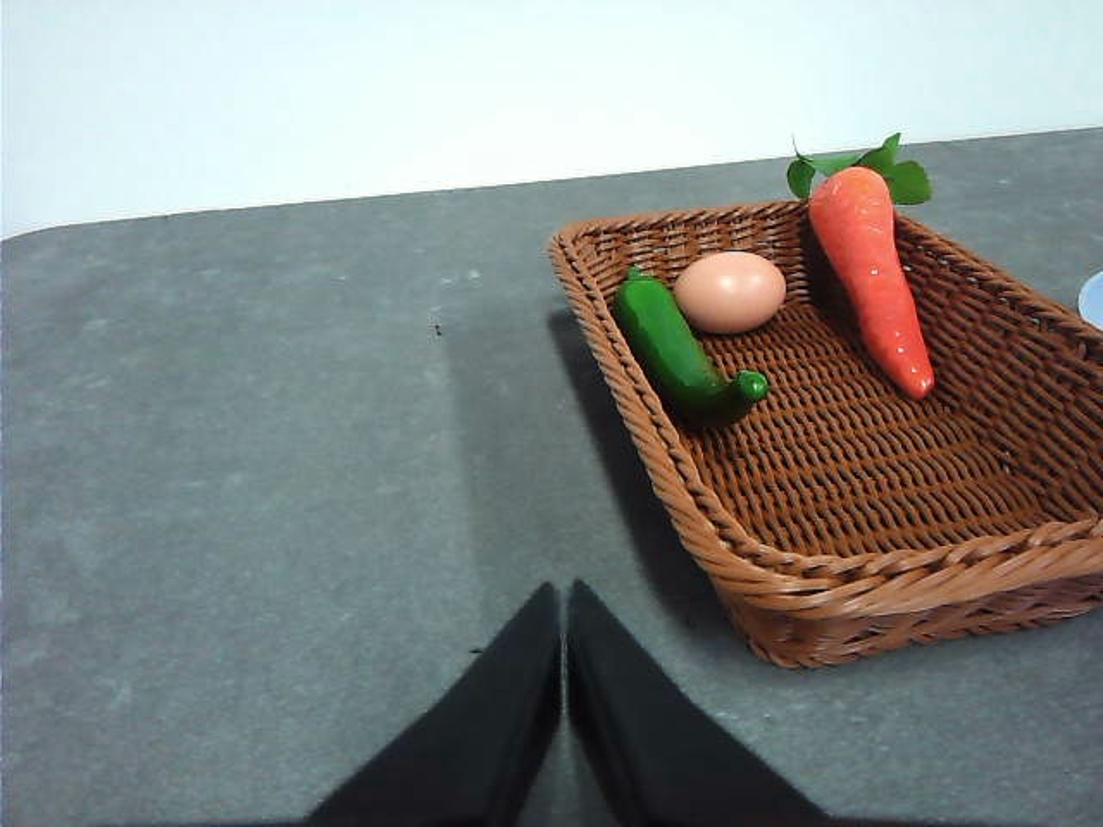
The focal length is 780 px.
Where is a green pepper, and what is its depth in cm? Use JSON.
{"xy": [686, 379], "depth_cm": 34.4}
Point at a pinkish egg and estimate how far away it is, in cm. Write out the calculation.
Position in the image: (729, 292)
Edge pixels: (674, 292), (785, 292)
Size in pixels = 785 − 674 = 111 px
Real size ≈ 5.8 cm
Distance = focal length × real size ÷ size in pixels = 780 × 5.8 ÷ 111 = 40.8 cm
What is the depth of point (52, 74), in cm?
60.6
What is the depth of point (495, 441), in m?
0.376
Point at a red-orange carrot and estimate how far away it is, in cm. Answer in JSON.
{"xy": [852, 202], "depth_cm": 40.7}
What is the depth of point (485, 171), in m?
0.715
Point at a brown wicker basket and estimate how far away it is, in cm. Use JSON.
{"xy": [859, 521], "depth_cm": 30.2}
